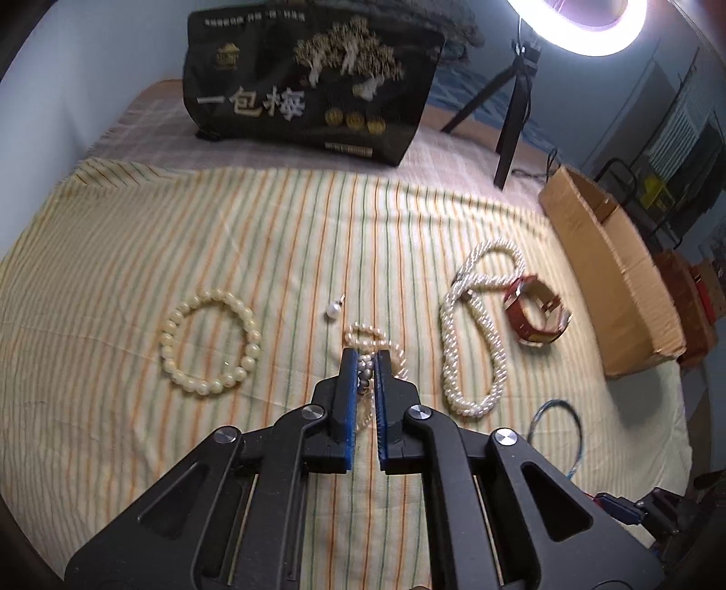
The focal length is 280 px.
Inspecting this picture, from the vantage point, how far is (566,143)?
4.655ft

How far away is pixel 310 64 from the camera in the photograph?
0.184 m

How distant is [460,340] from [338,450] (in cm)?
13.1

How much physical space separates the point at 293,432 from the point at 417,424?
35 millimetres

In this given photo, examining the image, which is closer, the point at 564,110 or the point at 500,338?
the point at 500,338

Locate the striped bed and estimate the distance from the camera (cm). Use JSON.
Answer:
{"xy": [272, 236], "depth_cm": 18.1}

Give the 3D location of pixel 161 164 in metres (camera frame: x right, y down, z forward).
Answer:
(-0.194, -0.117, 0.199)

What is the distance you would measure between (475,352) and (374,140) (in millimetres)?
205

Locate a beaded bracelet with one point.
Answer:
(210, 343)

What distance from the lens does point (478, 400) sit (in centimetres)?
15.4

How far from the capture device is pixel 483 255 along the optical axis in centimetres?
22.3

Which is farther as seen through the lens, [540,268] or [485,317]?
[540,268]

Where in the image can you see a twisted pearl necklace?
[472, 331]

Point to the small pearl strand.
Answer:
[377,341]

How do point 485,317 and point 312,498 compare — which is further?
point 485,317

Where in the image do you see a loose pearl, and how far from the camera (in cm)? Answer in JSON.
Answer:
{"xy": [332, 311], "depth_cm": 16.1}

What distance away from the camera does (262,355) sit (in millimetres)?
141

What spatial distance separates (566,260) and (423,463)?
0.984 feet

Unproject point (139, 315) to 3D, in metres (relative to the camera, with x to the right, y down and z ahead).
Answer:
(-0.134, 0.017, 0.128)

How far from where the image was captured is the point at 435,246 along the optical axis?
0.214 m

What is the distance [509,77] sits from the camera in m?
0.241

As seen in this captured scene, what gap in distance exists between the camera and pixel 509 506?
0.131 ft
